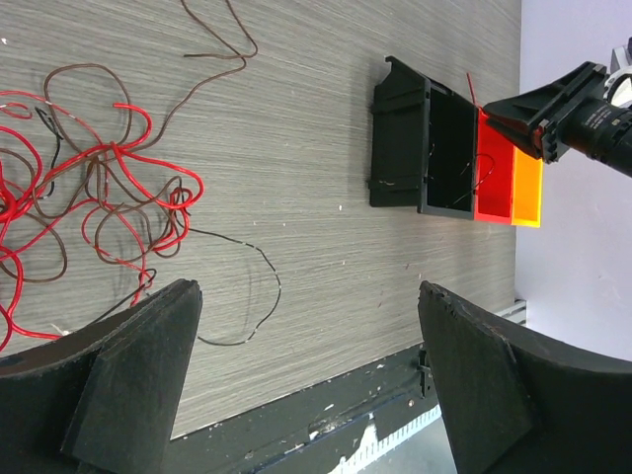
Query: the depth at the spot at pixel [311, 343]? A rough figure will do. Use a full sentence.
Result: Along the camera's viewing axis, the spot at pixel [311, 343] is 41 cm out.
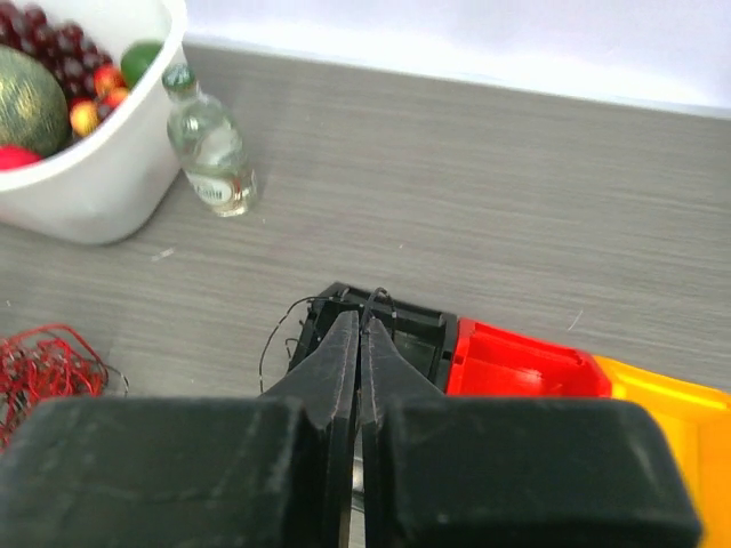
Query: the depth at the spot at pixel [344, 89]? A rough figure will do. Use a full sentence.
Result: Along the camera's viewing axis, the spot at pixel [344, 89] is 59 cm out.
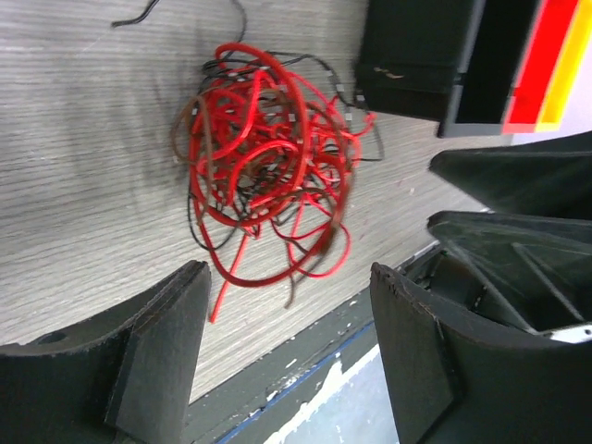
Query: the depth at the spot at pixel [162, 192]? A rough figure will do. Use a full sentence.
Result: Along the camera's viewing axis, the spot at pixel [162, 192] is 18 cm out.
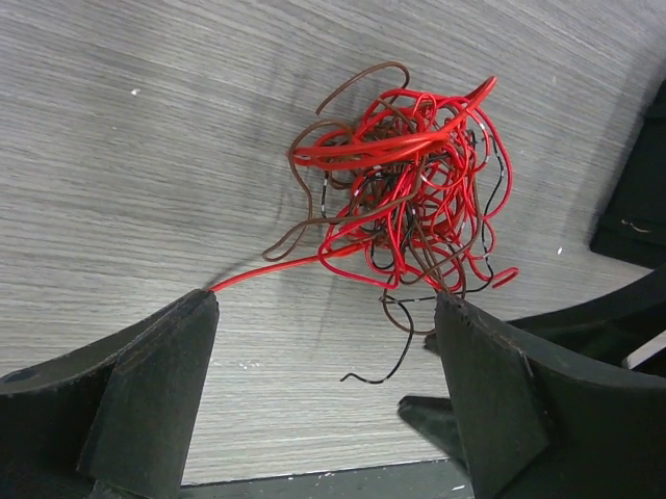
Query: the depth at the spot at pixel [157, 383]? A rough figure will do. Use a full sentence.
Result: Along the camera's viewing axis, the spot at pixel [157, 383] is 10 cm out.
